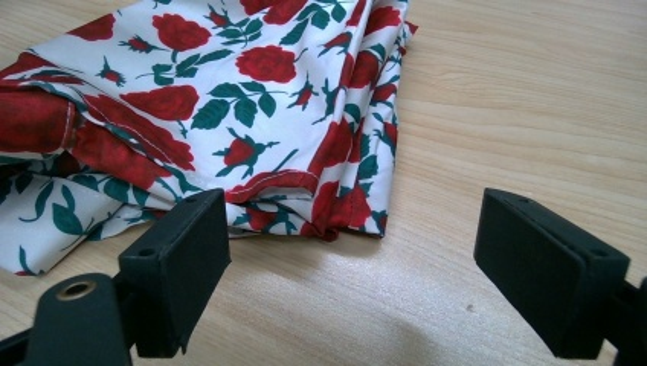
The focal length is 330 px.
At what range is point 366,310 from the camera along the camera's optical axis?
126mm

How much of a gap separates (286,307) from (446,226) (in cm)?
7.9

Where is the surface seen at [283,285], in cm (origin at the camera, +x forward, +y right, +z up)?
(13.0, -1.5, -4.0)

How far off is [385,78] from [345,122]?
0.058 m

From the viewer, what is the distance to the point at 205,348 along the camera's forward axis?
0.115 metres

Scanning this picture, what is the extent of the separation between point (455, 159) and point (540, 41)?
0.166 m

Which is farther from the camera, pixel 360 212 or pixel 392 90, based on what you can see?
pixel 392 90

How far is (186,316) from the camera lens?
0.069 m

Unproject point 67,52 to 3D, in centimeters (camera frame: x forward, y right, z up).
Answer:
(16.2, -12.6, 6.5)

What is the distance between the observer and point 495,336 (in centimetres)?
12.2

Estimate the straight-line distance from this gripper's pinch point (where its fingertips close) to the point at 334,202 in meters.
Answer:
0.024

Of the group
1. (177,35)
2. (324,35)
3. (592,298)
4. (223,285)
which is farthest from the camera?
(177,35)

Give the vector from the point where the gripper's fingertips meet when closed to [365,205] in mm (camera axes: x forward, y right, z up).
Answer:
(26, 9, -1)

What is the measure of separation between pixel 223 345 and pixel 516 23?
1.058ft

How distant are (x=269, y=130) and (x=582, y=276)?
0.387 feet

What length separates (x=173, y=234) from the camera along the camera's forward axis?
0.068m

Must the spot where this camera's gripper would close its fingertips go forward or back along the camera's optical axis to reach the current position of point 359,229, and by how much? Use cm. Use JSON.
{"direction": "forward", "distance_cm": 2.2}

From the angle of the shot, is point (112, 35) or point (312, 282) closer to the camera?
point (312, 282)

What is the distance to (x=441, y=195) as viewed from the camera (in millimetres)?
160

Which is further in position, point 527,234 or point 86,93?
point 86,93

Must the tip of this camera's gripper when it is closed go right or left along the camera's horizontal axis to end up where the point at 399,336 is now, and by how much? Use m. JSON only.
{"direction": "right", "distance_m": 0.019}

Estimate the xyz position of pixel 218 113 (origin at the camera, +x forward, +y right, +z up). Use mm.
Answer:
(153, -48, 33)

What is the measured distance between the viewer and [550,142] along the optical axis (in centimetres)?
18.7

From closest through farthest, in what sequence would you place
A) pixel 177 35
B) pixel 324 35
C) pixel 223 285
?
1. pixel 223 285
2. pixel 324 35
3. pixel 177 35

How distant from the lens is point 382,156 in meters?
0.155

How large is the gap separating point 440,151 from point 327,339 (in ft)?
0.371

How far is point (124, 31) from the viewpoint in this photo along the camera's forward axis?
18.1 centimetres
